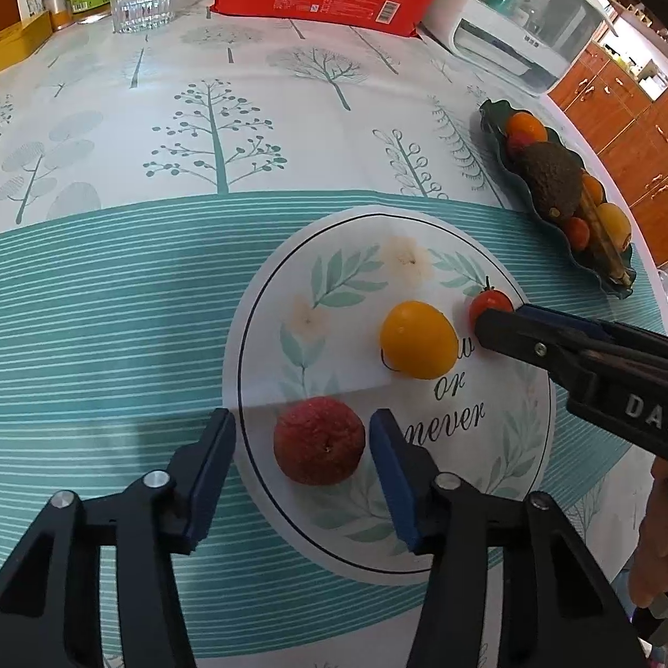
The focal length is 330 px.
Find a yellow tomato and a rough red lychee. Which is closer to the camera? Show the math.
Yellow tomato: pixel (418, 340), depth ≈ 12.9 cm
Rough red lychee: pixel (318, 441), depth ≈ 10.8 cm
Comparison: 10.8 < 12.9
Closer to the camera: rough red lychee
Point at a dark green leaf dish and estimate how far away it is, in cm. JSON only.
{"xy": [493, 126], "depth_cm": 21.5}
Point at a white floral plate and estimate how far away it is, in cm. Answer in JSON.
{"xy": [530, 377], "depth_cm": 16.7}
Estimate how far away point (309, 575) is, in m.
0.115
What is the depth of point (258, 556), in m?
0.114
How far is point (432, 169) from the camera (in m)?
0.204
